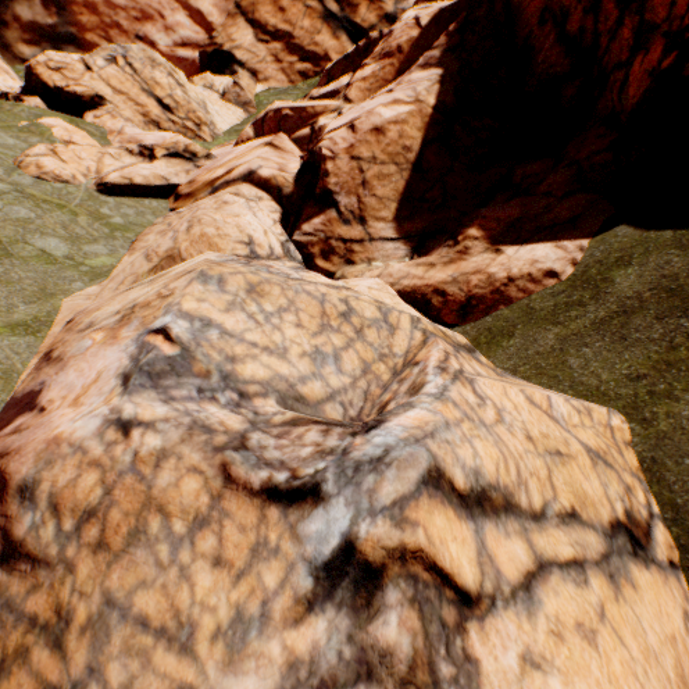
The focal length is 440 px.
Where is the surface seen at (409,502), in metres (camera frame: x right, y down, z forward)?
(0.50, 1.18, 3.39)

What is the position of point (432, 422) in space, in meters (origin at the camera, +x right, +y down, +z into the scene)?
(0.83, 0.72, 4.12)

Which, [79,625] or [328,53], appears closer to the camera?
[79,625]

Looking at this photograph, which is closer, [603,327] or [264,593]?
[264,593]

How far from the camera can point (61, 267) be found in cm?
1427

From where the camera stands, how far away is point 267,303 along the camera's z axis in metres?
5.53

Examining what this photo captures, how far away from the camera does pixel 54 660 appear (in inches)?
125

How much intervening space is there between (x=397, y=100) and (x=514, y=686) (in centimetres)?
1668

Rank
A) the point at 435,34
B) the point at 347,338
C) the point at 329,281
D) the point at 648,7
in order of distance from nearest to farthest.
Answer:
1. the point at 347,338
2. the point at 329,281
3. the point at 648,7
4. the point at 435,34

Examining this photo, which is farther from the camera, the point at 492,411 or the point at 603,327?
the point at 603,327

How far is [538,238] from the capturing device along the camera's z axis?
39.8ft

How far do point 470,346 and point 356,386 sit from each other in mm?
2932

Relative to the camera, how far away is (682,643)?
5047 mm

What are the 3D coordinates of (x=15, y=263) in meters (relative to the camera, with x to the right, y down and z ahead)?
(-9.47, -2.40, 13.70)

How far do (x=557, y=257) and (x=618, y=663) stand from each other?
384 inches

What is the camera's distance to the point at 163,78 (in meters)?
25.8

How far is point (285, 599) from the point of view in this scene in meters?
3.11

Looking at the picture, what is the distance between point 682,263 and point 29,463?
1186cm

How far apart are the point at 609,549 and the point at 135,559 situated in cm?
481

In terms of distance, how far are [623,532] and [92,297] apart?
13929 mm

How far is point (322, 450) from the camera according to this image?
3843mm

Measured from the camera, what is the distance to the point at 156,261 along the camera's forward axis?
13.0 meters

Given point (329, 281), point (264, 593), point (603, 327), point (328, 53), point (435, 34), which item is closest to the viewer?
point (264, 593)
